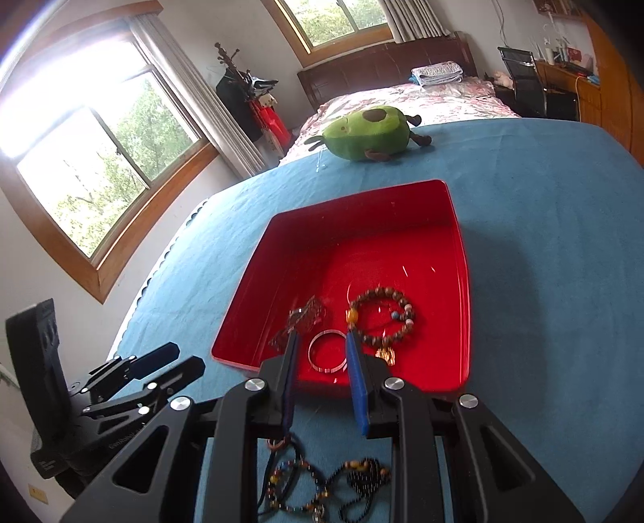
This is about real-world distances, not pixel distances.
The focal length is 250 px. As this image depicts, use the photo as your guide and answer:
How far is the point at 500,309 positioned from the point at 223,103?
2.31 m

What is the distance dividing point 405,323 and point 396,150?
0.35m

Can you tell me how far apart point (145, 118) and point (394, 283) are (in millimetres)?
2049

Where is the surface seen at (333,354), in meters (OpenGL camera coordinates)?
(0.012, -0.084, -0.251)

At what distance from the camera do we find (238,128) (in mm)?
1731

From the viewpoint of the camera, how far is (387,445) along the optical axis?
17.1 centimetres

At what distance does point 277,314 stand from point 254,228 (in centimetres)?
24.5

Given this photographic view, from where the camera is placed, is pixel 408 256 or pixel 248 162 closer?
pixel 408 256

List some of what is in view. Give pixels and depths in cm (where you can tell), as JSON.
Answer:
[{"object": "clear bangle", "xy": [328, 350]}, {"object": "brown bead bracelet", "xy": [382, 318]}, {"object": "metal watch band", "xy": [304, 318]}, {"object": "green avocado plush", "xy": [370, 135], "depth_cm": 41.0}, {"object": "red tray", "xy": [242, 314], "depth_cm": 28.5}]

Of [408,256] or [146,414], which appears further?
[408,256]

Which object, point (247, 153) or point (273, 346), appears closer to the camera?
point (273, 346)

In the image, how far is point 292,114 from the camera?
2304mm

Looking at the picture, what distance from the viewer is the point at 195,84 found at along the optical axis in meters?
1.30

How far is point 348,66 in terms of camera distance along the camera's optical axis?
1.80 m

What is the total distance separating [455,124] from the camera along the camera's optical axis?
1.436 ft

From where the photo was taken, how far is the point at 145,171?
128.9cm

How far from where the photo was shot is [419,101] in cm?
142.7

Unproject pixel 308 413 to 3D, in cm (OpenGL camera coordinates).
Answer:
(-1.4, -14.0, -22.1)
